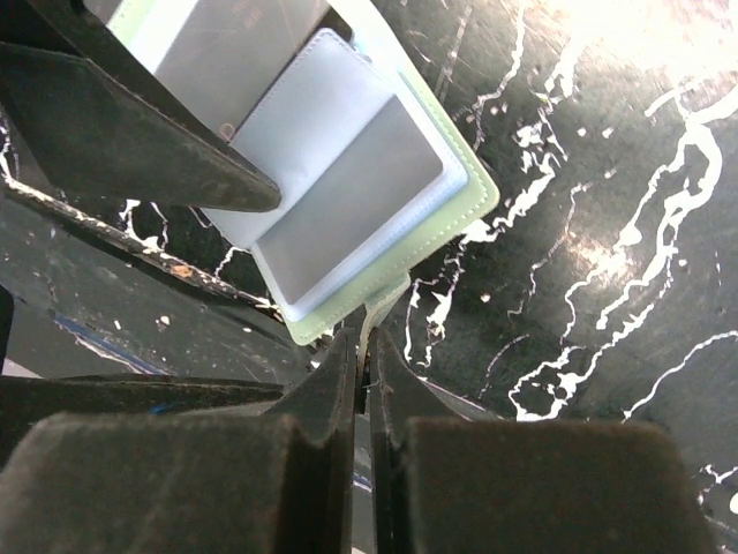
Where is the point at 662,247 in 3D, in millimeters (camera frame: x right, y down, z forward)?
(110, -13, 168)

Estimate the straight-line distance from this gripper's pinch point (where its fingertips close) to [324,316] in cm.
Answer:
2.9

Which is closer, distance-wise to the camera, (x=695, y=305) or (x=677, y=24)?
(x=677, y=24)

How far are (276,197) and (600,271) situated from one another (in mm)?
129

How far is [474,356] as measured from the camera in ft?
0.681

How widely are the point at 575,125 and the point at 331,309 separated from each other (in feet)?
0.362

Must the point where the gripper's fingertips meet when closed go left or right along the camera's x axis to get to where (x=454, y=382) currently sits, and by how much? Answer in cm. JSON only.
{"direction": "right", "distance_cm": 4.2}

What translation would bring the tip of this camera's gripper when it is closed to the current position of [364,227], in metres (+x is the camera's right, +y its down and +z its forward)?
(0.000, -0.038, 0.009)

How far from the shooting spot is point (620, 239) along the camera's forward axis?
17.1 centimetres

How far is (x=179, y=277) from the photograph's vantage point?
0.799 ft

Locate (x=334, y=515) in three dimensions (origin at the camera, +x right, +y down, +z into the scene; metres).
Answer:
(-0.005, 0.031, 0.060)

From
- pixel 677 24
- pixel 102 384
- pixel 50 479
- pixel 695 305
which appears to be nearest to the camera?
pixel 50 479

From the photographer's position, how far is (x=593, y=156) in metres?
0.162

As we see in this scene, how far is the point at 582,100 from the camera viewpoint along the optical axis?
0.156 meters

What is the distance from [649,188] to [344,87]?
114mm

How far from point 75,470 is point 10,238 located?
30.3 centimetres

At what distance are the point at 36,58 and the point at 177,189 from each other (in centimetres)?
5.5

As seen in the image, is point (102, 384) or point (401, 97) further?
point (401, 97)

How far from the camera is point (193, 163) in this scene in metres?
0.142

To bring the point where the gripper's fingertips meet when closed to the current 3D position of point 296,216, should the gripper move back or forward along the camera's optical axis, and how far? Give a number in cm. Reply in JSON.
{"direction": "forward", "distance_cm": 2.7}

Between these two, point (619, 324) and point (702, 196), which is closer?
point (702, 196)

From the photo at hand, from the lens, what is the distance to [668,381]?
0.187m

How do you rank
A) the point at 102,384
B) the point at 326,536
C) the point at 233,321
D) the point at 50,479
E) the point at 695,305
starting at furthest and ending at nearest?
1. the point at 233,321
2. the point at 695,305
3. the point at 102,384
4. the point at 326,536
5. the point at 50,479

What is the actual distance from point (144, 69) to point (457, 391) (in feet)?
0.589

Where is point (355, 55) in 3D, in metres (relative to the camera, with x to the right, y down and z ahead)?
(-0.005, -0.075, 0.149)

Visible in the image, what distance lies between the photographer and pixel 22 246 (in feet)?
0.865

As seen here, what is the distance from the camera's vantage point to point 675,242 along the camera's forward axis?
166mm
